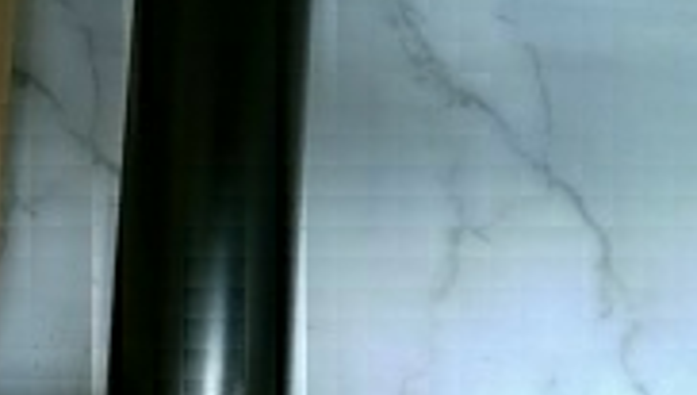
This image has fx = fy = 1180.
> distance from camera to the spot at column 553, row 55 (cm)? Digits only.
21.2
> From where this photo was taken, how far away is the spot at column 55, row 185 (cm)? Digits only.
20.2
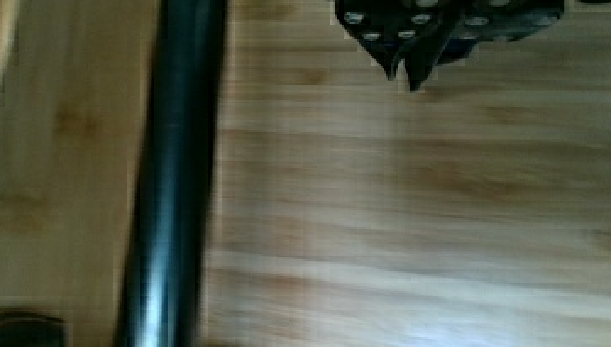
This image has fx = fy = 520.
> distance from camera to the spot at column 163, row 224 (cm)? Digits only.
14.6
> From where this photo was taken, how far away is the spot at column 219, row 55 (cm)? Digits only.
16.1
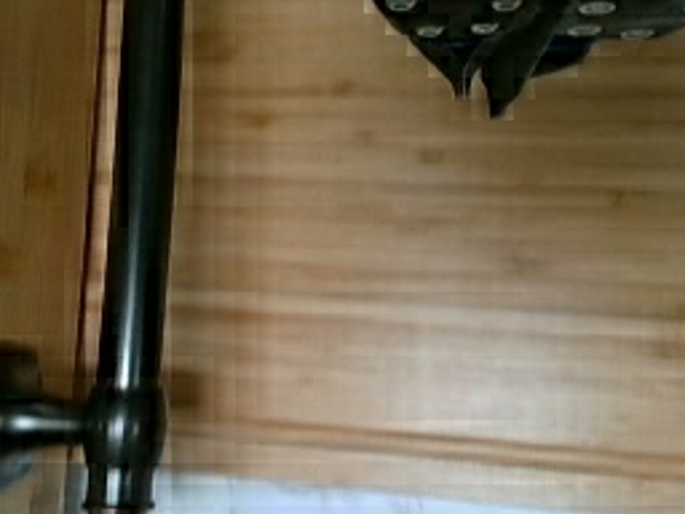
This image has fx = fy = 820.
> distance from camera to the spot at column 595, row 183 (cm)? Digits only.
33.6
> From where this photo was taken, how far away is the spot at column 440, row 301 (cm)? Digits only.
34.2
